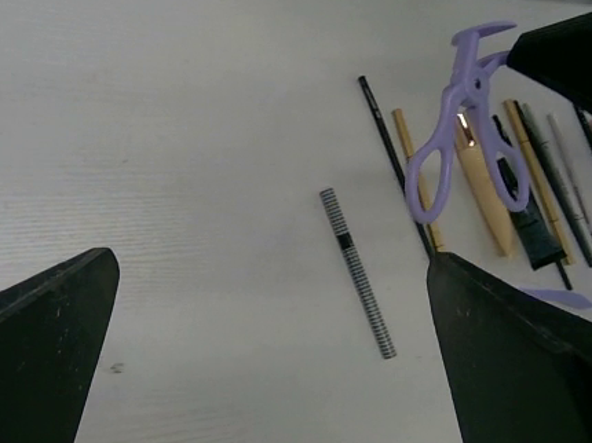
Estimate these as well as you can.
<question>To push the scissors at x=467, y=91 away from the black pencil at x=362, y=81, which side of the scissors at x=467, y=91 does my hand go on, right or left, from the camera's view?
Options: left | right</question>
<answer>left</answer>
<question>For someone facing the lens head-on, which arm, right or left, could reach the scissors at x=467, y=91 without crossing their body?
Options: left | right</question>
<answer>left</answer>
